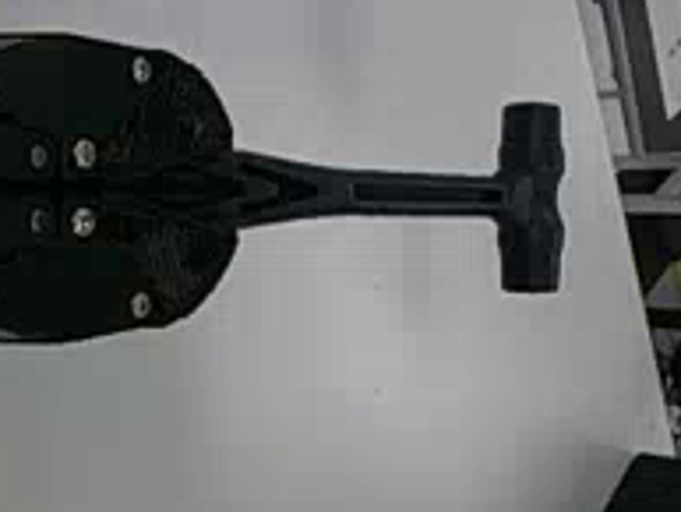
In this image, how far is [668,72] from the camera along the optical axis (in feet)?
7.943

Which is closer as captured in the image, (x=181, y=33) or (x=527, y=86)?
(x=181, y=33)

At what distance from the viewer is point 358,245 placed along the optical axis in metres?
0.400

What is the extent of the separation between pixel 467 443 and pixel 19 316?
361 mm

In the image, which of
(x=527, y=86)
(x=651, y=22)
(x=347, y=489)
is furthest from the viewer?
(x=651, y=22)

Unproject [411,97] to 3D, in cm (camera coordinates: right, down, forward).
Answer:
(4.0, -8.9, 42.1)

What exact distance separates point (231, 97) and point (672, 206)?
1.346 meters

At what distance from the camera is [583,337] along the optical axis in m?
0.570

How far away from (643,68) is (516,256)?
2.293 m

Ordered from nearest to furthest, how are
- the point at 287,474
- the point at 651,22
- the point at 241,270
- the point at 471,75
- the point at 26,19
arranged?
the point at 26,19 < the point at 241,270 < the point at 287,474 < the point at 471,75 < the point at 651,22

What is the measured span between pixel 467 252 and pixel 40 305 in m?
0.335

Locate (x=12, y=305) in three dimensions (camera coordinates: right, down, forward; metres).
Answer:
(-0.058, 0.008, 0.151)

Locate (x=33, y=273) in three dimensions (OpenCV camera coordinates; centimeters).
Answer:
(-5.6, 0.3, 15.4)

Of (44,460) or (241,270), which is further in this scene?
(241,270)

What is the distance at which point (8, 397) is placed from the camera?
0.288 metres

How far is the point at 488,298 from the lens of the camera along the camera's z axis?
0.481 metres

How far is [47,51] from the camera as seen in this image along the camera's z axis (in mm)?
148

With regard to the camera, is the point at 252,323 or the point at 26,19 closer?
the point at 26,19

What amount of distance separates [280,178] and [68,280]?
0.197ft

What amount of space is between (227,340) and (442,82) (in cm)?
19.7

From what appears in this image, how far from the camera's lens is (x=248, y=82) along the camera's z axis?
348 mm

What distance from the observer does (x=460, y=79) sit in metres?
0.452

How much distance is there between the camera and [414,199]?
22.9 centimetres
